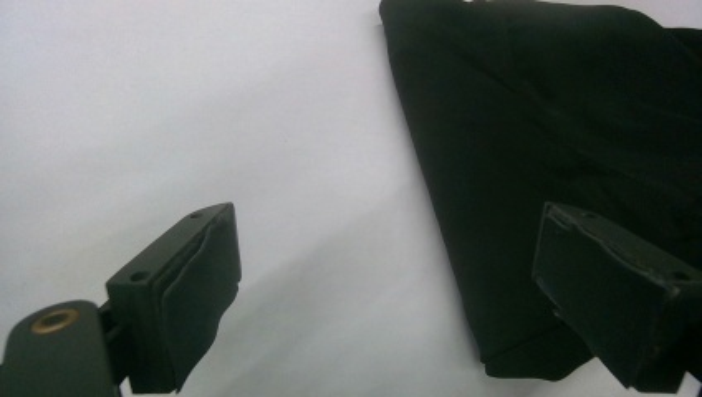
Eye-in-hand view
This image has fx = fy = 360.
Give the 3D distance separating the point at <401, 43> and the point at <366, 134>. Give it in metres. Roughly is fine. 0.06
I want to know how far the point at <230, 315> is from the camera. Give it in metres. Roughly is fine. 0.13
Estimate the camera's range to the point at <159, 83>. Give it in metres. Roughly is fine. 0.16
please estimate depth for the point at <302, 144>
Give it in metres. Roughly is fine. 0.16
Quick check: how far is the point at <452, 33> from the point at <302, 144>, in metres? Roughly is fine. 0.11
